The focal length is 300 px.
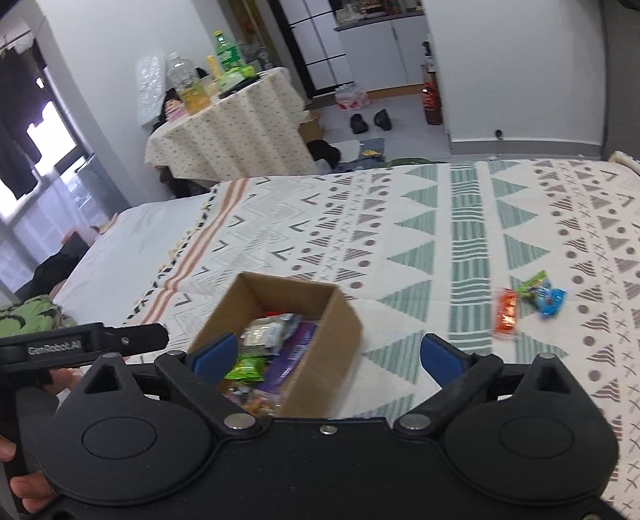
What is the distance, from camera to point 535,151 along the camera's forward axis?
3.940 feet

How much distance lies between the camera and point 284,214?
0.658m

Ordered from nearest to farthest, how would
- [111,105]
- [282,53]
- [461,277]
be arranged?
[461,277] → [111,105] → [282,53]

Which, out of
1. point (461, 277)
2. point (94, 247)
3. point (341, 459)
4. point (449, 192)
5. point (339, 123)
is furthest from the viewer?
point (339, 123)

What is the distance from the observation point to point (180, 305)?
55.2 cm

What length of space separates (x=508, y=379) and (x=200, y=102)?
1.002 meters

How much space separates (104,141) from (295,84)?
7.900ft

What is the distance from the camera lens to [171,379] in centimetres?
7.0

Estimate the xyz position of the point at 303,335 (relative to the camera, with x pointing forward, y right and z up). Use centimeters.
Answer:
(34.8, -2.9, -8.6)

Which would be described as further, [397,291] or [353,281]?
[353,281]

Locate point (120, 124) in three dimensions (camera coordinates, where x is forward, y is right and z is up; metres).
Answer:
(1.270, -1.195, 0.802)

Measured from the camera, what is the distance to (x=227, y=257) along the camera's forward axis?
0.614m

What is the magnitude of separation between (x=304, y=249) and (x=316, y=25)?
3070mm

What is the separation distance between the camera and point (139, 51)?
3.985 feet

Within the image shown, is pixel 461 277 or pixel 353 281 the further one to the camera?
pixel 353 281

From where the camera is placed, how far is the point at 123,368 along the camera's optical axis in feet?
0.230

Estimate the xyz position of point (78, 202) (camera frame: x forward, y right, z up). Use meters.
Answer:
(1.968, -2.277, 0.559)

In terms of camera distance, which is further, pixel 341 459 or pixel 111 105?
pixel 111 105

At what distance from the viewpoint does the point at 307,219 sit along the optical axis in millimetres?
616

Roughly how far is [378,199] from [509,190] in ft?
0.843

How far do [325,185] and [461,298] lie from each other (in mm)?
430

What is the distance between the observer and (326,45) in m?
2.553

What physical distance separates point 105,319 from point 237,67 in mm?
886
